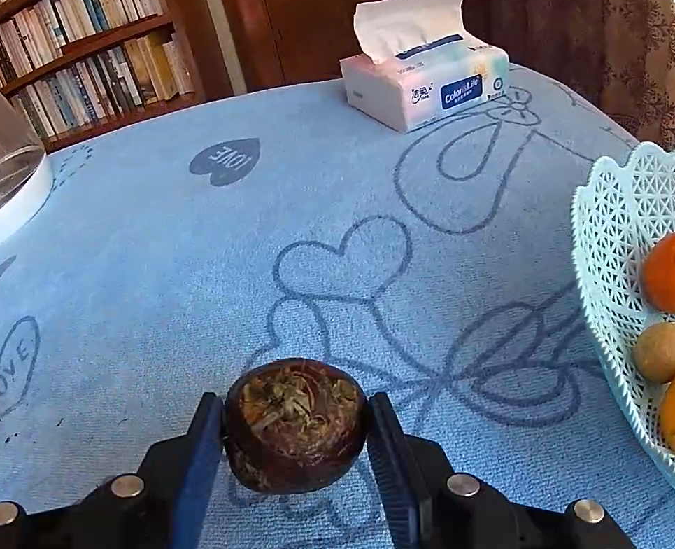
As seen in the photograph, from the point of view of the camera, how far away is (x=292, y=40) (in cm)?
119.3

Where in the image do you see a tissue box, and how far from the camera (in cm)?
(426, 83), 30.9 cm

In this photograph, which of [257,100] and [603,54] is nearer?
[257,100]

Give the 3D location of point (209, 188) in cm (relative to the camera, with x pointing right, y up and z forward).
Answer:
(-9.5, 6.6, 30.9)

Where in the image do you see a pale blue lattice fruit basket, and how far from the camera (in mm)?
[645, 203], 188 mm

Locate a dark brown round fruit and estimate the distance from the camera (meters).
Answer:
[294,434], 0.099 meters

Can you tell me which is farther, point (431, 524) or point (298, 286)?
point (298, 286)

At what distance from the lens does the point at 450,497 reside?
0.072m

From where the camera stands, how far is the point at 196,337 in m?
0.208

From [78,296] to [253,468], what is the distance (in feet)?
0.684

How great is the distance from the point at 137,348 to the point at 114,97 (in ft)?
4.129

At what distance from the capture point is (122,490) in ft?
0.217

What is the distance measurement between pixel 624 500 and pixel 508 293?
11.2 centimetres

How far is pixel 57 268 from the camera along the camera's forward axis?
0.268 meters

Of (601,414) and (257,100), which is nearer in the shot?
(601,414)

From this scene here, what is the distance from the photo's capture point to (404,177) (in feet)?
0.916

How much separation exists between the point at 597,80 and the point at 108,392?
1063 millimetres

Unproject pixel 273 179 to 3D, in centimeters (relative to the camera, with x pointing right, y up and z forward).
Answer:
(-4.5, 6.8, 30.1)

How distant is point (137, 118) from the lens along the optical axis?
1136 millimetres

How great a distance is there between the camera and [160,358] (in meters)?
0.201
